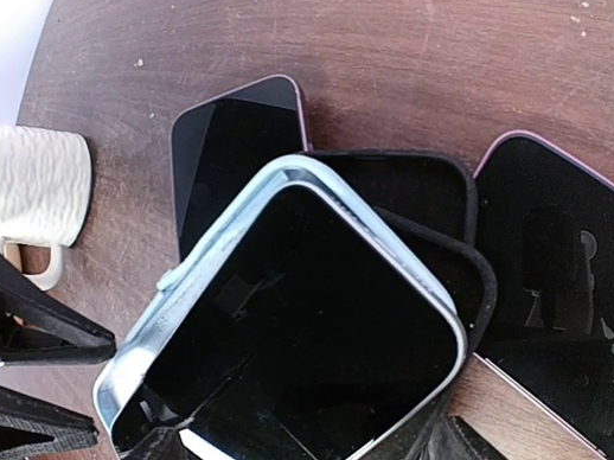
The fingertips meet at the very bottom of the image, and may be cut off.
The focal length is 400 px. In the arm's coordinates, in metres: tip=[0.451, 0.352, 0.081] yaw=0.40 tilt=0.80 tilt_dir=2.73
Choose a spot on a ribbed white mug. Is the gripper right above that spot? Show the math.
Ribbed white mug: pixel (32, 172)
Spot straight below the gripper: (340, 427)
Offset right in the image: about -0.242 m
Offset up in the image: about 0.119 m
Image right, in the arm's axes = (cos(yaw), sin(yaw)) = (cos(0.40), sin(0.40)) = (0.921, 0.389)
Image up, in the arm's axes = (-sin(yaw), cos(yaw)) = (-0.389, 0.921)
Move = offset right * image right + offset up * image up = -0.242 * (0.921, 0.389) + 0.119 * (-0.389, 0.921) = (-0.269, 0.015) m
Target = tip + move = (0.451, 0.352) + (-0.269, 0.015) = (0.182, 0.367) m
Length of the move = sqrt((-0.269)^2 + 0.015^2) = 0.269 m
Lined up (within 0.02 m)? 0.269 >= 0.02, so no
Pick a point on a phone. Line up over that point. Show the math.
Phone: pixel (228, 136)
Spot straight below the gripper: (340, 427)
Offset right in the image: about -0.068 m
Offset up in the image: about 0.107 m
Image right, in the arm's axes = (cos(yaw), sin(yaw)) = (cos(0.40), sin(0.40)) = (0.921, 0.389)
Image up, in the arm's axes = (-sin(yaw), cos(yaw)) = (-0.389, 0.921)
Move = offset right * image right + offset up * image up = -0.068 * (0.921, 0.389) + 0.107 * (-0.389, 0.921) = (-0.104, 0.072) m
Target = tip + move = (0.451, 0.352) + (-0.104, 0.072) = (0.347, 0.424) m
Length of the move = sqrt((-0.104)^2 + 0.072^2) = 0.126 m
Lined up before the move (within 0.02 m)? 0.126 >= 0.02, so no
